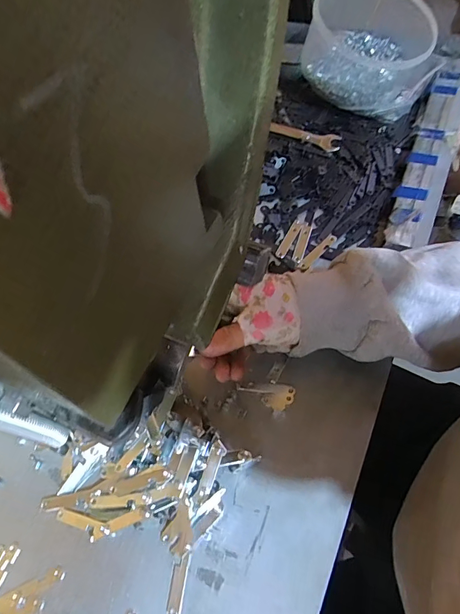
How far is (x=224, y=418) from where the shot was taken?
356 mm

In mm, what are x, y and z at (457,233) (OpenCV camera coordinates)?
(515, -164, 943)

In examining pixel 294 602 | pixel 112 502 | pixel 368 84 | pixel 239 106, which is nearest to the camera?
pixel 239 106

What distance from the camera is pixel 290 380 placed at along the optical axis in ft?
1.21

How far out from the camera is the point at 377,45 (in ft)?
1.84

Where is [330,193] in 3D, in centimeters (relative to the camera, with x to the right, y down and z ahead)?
(11.6, -13.0, 47.4)

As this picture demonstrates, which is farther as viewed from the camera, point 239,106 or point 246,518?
point 246,518

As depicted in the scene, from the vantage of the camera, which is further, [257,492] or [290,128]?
[290,128]

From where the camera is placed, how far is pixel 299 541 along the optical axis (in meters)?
0.30

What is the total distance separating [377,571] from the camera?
0.42 m

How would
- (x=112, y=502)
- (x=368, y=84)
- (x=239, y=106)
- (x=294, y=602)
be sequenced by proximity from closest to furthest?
1. (x=239, y=106)
2. (x=294, y=602)
3. (x=112, y=502)
4. (x=368, y=84)

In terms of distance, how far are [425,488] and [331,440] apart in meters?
0.10

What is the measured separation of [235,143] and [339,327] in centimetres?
19.4

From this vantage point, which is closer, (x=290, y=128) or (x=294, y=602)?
(x=294, y=602)

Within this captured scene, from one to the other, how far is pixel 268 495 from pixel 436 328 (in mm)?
198

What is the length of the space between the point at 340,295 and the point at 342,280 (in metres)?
0.01

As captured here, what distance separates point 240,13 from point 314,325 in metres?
0.22

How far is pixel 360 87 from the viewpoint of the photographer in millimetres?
524

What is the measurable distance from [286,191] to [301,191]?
1.8 centimetres

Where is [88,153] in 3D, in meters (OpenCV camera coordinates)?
(-0.042, -0.045, 0.116)

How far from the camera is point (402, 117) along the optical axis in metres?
0.54

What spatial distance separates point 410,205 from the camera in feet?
1.44

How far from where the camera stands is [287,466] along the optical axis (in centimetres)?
33.4
